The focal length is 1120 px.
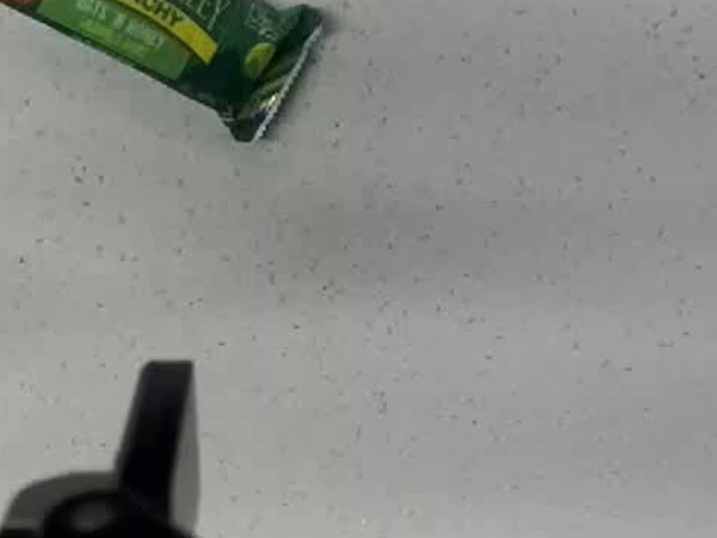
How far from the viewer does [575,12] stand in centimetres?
43.6

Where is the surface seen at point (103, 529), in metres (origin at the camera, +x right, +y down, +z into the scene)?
(-0.025, 0.026, 0.108)

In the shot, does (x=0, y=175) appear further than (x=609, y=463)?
No

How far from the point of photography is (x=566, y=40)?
440 millimetres

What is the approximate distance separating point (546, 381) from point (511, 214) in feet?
0.288

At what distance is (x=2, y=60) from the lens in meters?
0.393

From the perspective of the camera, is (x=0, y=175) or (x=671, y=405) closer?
(x=0, y=175)

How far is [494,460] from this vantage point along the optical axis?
0.526 metres

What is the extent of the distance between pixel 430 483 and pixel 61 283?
19.8 centimetres

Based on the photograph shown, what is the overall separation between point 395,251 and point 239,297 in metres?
0.067

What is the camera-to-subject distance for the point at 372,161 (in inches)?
17.49

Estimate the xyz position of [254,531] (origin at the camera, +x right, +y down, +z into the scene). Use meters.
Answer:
(-0.049, 0.121, 0.513)

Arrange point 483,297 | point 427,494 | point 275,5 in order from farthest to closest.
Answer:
point 427,494
point 483,297
point 275,5

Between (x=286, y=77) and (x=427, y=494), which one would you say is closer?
(x=286, y=77)

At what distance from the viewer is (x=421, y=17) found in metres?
0.422

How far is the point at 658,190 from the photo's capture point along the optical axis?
48.1 centimetres

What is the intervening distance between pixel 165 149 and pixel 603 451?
25.9 cm

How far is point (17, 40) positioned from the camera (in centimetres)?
39.1

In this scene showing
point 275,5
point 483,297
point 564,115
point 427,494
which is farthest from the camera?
point 427,494

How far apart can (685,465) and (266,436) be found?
210 millimetres

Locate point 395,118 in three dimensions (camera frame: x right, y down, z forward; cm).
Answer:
(1.4, -5.9, 43.8)

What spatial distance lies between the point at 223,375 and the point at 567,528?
198 millimetres

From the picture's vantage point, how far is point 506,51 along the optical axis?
1.430ft
